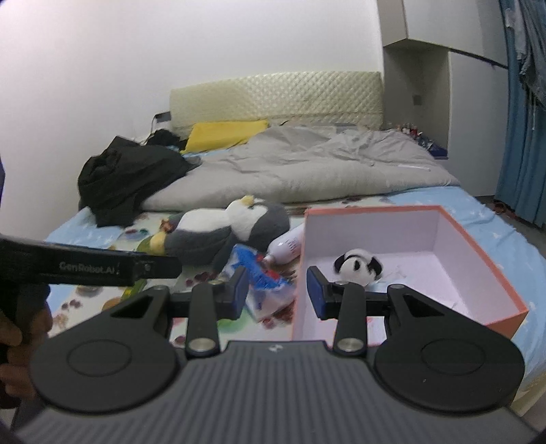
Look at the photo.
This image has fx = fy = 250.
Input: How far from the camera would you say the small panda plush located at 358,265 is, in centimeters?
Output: 41.7cm
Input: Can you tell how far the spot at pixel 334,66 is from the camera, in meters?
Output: 1.846m
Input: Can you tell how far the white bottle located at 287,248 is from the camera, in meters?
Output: 0.535m
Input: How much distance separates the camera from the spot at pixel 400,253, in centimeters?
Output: 52.8cm
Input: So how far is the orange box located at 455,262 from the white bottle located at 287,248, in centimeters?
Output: 35.4cm
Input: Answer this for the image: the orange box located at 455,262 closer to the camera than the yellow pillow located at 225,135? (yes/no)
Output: yes
